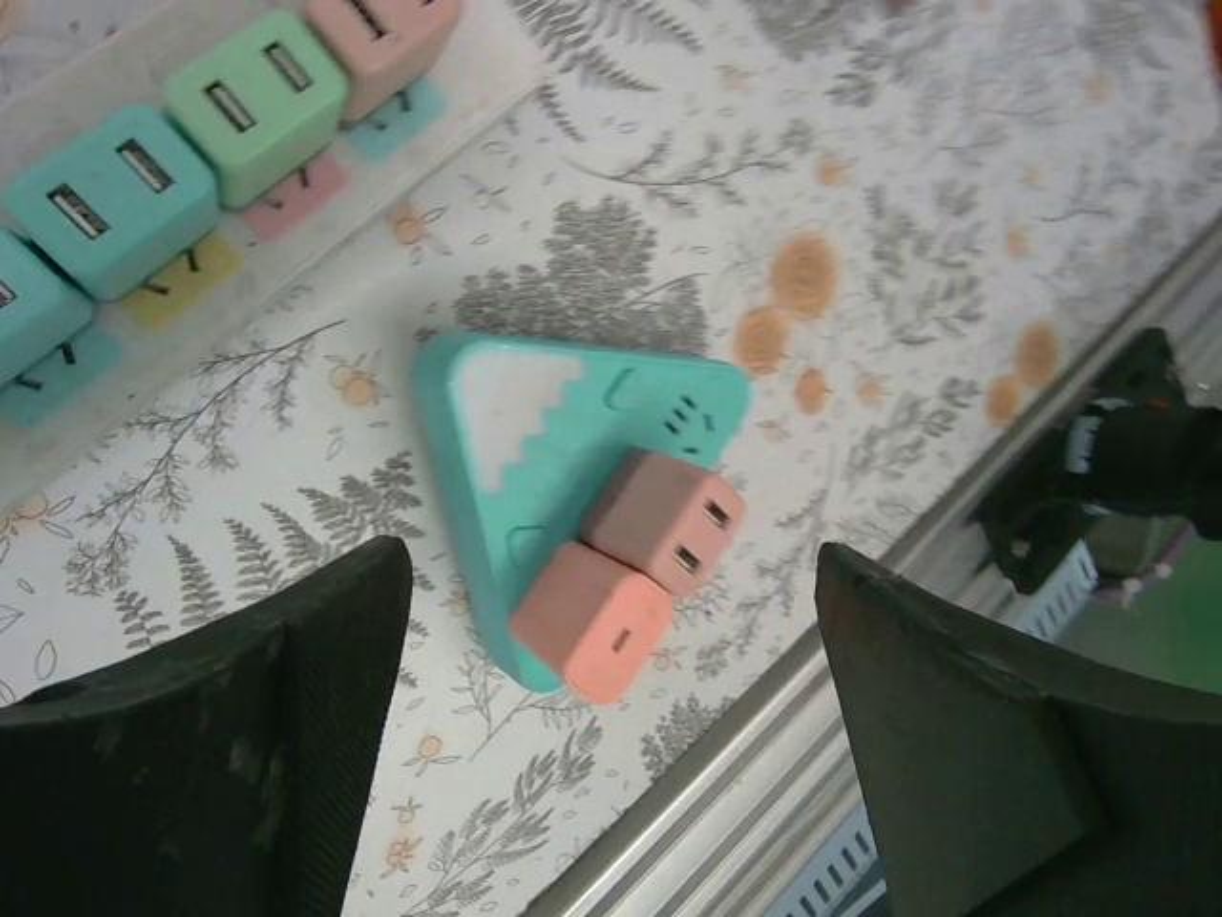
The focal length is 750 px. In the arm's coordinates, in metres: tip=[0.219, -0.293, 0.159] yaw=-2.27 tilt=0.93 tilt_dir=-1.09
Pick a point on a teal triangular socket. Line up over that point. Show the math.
Teal triangular socket: at (501, 409)
Going straight down, the gripper lands at: (458, 505)
Gap right in the picture ~ 0.011 m
Gap up in the picture ~ 0.033 m
Picture right, in the arm's axes = (cos(yaw), sin(yaw)) = (cos(-2.27), sin(-2.27)) = (-0.644, -0.765)
Picture up, in the arm's axes = (-sin(yaw), cos(yaw)) = (0.765, -0.644)
Move = gap right * picture right + gap up * picture up = 0.011 * (-0.644, -0.765) + 0.033 * (0.765, -0.644) = (0.018, -0.030) m
Goal = tip + move = (0.219, -0.293) + (0.018, -0.030) = (0.237, -0.323) m
Distance to move = sqrt(0.018**2 + (-0.030)**2) = 0.035 m
Lined up before the move (within 0.02 m)? 0.035 >= 0.02, so no
